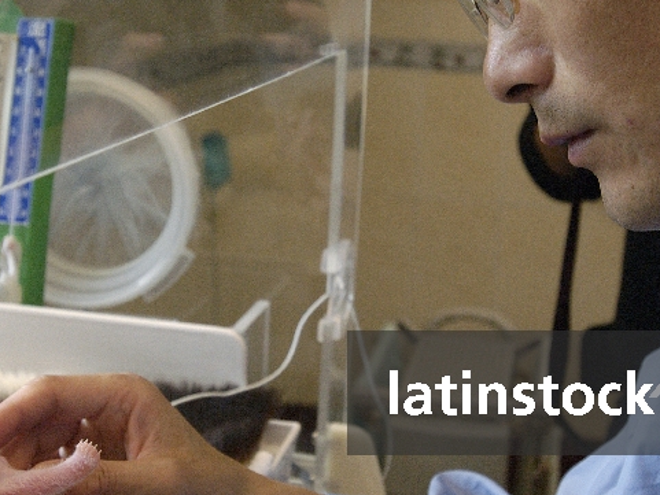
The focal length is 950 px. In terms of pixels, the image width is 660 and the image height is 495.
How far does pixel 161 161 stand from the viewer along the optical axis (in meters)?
1.19

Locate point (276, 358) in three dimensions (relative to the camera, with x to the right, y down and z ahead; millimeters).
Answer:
(-68, 140, 1200)

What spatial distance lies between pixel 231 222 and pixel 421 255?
1.45 metres

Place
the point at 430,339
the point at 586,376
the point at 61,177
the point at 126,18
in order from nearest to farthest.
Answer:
the point at 126,18
the point at 61,177
the point at 586,376
the point at 430,339

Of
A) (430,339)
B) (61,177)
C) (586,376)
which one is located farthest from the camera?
(430,339)

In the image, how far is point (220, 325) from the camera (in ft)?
3.79

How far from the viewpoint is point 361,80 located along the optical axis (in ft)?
4.38

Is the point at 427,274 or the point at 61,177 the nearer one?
the point at 61,177

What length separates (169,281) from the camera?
1220 mm

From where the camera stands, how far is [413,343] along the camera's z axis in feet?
8.39

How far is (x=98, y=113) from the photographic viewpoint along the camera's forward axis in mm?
1030

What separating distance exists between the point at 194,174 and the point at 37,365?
0.31m

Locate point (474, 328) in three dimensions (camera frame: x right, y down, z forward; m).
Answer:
(0.40, 0.23, 2.69)

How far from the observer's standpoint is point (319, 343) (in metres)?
1.27

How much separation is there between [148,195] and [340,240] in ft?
0.91

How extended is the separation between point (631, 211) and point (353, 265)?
69 centimetres

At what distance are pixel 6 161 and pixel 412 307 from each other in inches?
70.4

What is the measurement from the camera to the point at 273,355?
120 centimetres

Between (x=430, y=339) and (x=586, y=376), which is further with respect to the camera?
(x=430, y=339)

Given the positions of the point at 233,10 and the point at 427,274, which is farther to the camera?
the point at 427,274

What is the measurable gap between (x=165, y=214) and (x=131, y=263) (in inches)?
3.1

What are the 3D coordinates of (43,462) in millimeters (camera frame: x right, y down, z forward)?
(-251, 188, 822)

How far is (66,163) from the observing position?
107 cm
